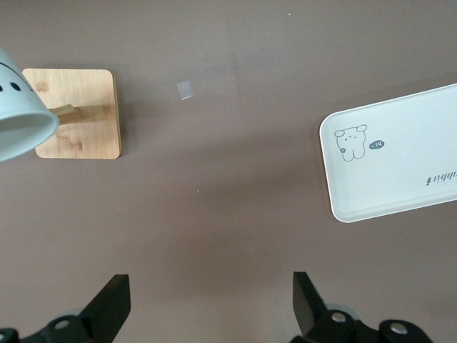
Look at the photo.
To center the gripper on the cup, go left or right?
Left
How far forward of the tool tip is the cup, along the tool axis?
Around 5.1 inches
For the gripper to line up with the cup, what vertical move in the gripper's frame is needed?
Up 4.1 inches
